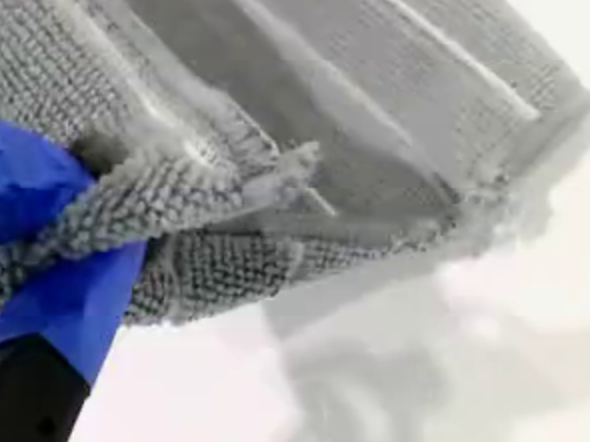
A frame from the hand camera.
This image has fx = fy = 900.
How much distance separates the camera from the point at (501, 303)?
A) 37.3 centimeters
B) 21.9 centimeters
B
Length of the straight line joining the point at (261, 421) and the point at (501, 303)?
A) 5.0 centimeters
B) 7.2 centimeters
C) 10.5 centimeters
B
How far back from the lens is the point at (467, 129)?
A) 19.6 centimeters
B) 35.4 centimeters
A
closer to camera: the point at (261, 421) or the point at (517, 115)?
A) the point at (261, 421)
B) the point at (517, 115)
B
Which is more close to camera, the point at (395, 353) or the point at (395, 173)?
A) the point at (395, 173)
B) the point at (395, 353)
A
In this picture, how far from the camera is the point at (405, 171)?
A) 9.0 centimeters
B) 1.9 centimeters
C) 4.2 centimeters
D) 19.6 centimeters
D
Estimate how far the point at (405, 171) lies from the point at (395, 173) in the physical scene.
0.2 centimeters.
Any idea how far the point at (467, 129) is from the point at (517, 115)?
1.1 centimeters.
